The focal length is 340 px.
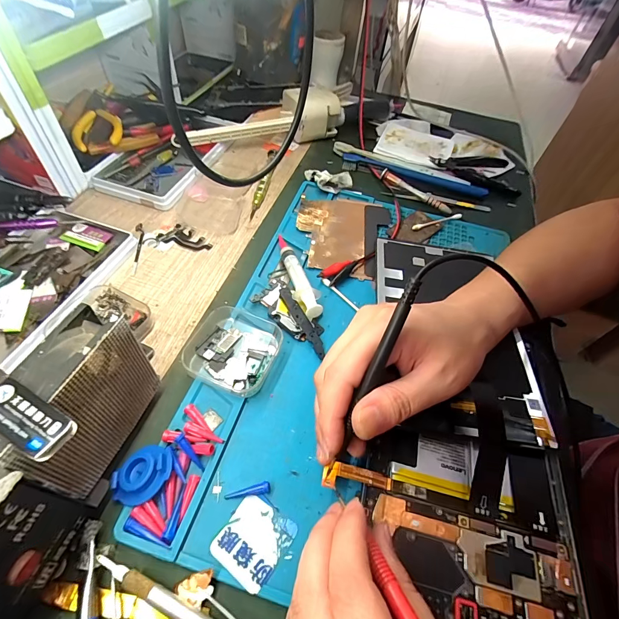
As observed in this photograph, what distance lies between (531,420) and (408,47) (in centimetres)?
148.1

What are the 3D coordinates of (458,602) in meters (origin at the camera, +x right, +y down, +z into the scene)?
(0.081, 0.159, 0.185)

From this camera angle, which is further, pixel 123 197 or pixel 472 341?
pixel 123 197

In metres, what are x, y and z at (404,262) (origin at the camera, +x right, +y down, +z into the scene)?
(0.093, -0.046, 0.335)

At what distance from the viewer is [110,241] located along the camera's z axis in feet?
1.081

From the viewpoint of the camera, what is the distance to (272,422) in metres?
0.241

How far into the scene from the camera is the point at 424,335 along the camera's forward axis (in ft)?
0.636

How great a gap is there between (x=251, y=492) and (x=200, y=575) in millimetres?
47

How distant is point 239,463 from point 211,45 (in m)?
0.674

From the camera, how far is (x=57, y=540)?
0.173 meters

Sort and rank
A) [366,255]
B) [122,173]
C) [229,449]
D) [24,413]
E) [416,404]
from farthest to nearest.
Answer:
[122,173]
[366,255]
[229,449]
[416,404]
[24,413]

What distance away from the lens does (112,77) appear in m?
0.460

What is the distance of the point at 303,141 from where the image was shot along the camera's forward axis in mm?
468

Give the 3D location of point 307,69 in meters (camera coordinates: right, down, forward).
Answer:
(-0.001, -0.149, 0.213)

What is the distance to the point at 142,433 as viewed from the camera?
9.08 inches

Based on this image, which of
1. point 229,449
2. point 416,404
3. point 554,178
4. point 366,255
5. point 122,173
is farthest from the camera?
point 554,178

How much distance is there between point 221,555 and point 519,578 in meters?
0.169

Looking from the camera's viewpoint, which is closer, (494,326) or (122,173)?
(494,326)

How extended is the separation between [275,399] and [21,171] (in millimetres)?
337

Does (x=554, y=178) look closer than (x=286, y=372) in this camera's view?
No

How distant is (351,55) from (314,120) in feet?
0.785

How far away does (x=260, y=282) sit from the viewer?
312mm

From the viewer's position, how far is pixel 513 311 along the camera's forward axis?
0.751 feet
